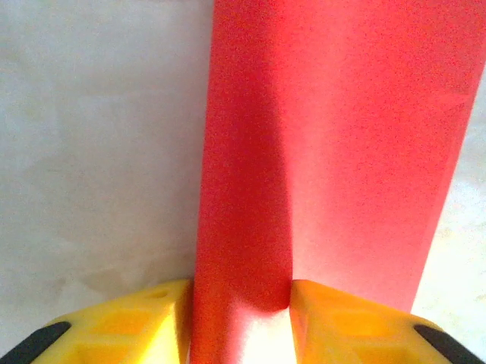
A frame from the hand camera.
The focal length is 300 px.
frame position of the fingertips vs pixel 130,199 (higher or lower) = lower
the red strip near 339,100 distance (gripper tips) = 6.5 cm
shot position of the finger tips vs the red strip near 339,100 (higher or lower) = lower
